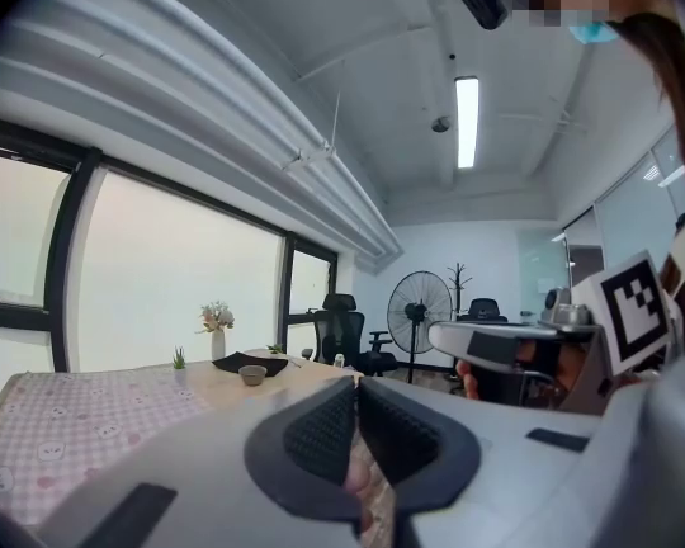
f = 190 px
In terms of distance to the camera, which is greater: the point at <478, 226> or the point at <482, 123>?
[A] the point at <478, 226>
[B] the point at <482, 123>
A

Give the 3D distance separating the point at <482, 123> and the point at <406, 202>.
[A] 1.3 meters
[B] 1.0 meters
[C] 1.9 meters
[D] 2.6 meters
C

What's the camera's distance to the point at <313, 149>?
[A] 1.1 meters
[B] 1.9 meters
A

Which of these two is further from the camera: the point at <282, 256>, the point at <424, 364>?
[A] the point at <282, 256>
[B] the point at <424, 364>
B

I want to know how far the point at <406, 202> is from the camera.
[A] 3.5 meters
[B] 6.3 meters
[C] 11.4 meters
A

